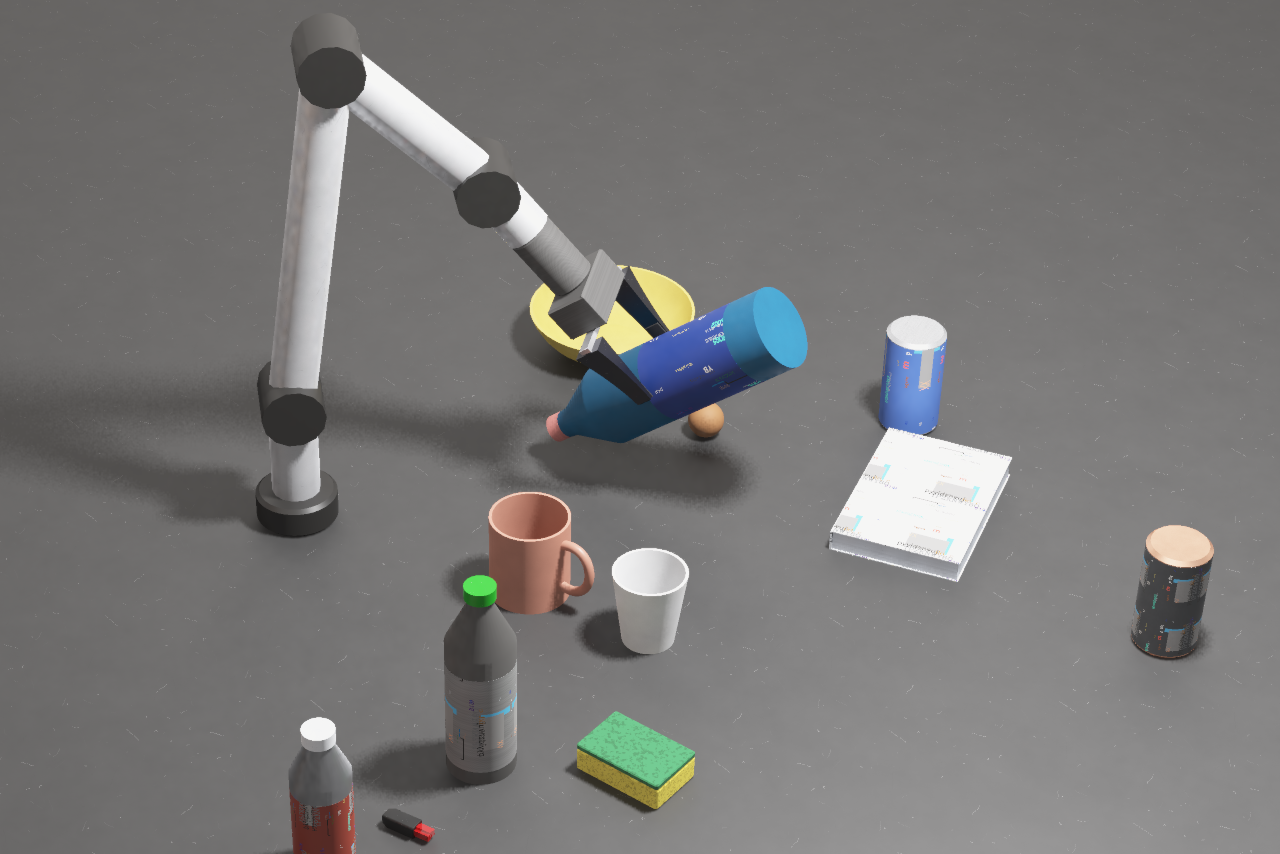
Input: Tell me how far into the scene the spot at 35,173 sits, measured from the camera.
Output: 3.44 m from the camera.
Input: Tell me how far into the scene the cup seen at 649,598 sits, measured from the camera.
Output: 2.65 m from the camera.
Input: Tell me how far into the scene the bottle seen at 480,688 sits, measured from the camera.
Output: 2.47 m from the camera.
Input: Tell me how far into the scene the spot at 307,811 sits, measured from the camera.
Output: 2.38 m from the camera.
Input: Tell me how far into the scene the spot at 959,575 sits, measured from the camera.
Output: 2.82 m from the camera.
